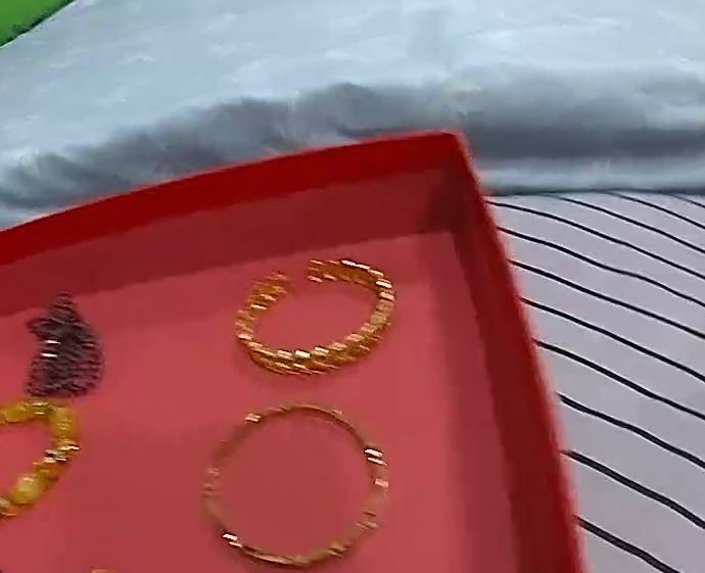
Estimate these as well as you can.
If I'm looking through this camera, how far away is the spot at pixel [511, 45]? 370 mm
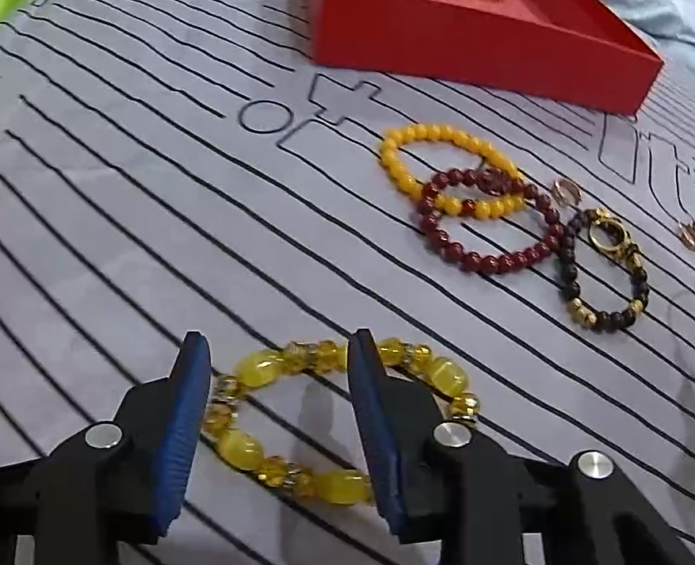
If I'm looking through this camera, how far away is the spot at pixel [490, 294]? 184 mm
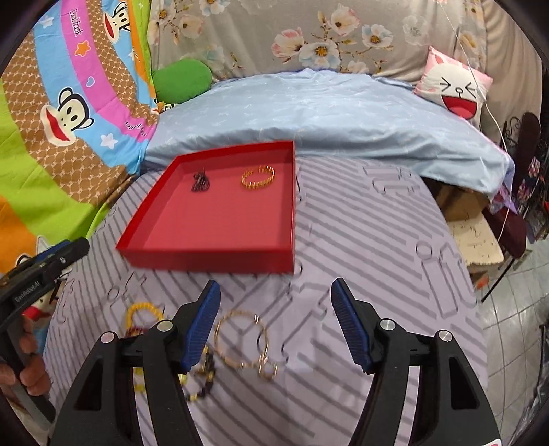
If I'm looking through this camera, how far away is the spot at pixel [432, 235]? 240 mm
